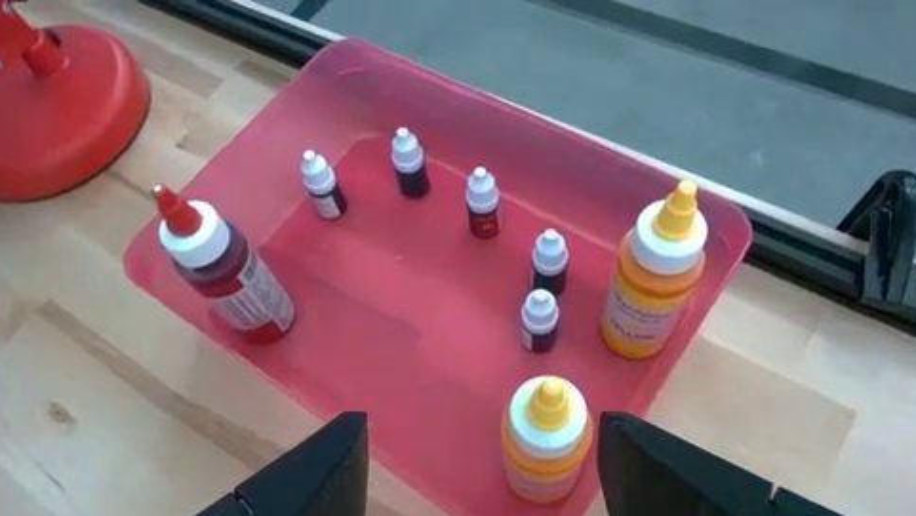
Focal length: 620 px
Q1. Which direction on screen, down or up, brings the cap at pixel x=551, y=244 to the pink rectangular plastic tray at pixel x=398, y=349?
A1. down

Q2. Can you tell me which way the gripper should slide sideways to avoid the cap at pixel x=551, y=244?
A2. left

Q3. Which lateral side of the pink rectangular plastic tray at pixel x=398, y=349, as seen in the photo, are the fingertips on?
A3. right

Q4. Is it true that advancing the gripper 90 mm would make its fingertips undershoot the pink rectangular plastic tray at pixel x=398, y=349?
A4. yes

